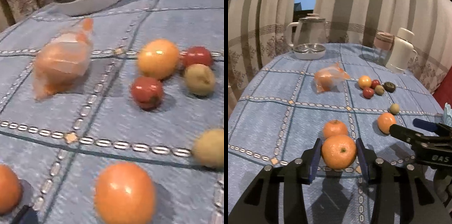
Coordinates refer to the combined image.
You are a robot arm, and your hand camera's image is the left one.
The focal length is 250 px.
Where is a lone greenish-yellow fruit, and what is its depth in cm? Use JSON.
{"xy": [213, 148], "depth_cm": 15.4}
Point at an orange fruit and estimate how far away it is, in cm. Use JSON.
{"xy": [126, 196], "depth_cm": 13.4}
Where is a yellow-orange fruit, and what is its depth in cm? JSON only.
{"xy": [158, 59], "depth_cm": 21.9}
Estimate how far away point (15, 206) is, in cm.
17.6
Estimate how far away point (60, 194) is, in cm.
18.0
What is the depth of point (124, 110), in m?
0.22
